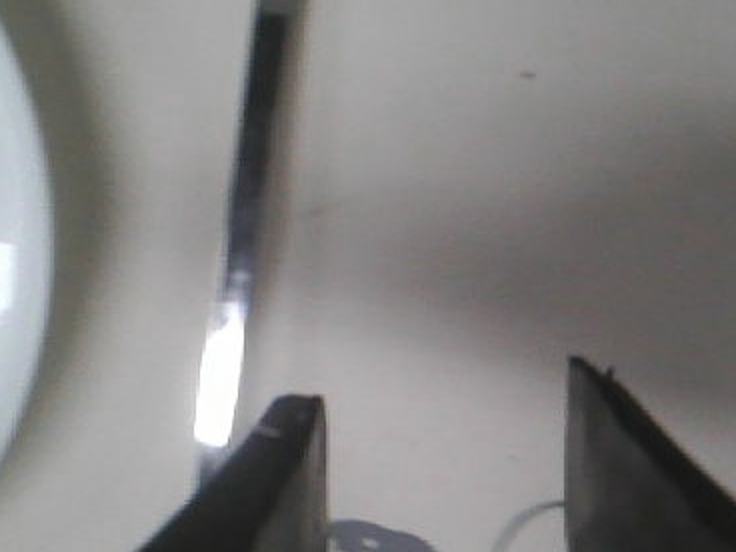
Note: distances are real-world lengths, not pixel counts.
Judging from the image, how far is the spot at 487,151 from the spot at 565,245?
~2.5 centimeters
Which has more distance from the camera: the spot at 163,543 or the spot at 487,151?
The spot at 487,151.
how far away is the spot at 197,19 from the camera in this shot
Approximately 19.8 centimeters.
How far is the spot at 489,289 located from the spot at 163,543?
Around 12.5 centimeters.
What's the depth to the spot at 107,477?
The depth is 21.7 centimeters.
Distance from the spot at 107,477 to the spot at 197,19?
They're about 9.8 centimeters apart.
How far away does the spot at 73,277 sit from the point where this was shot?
21.0 centimeters or so.
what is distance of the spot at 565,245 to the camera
19.8 centimeters or so.
